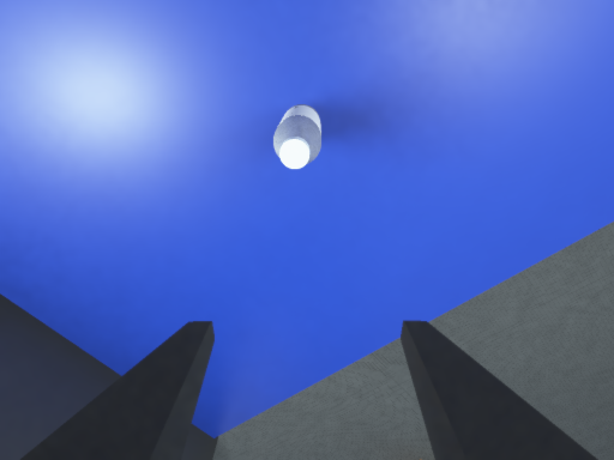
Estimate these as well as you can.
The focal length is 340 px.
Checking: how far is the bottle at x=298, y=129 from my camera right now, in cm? Maybe 36.0 centimeters.
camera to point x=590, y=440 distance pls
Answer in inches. 77.9 inches, roughly.
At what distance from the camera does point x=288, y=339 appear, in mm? It's 688 millimeters away.
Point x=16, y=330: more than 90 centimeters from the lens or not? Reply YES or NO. NO
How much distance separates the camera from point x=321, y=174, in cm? It's about 53.1 centimeters away.
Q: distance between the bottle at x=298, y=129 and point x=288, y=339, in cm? roughly 46.4 centimeters
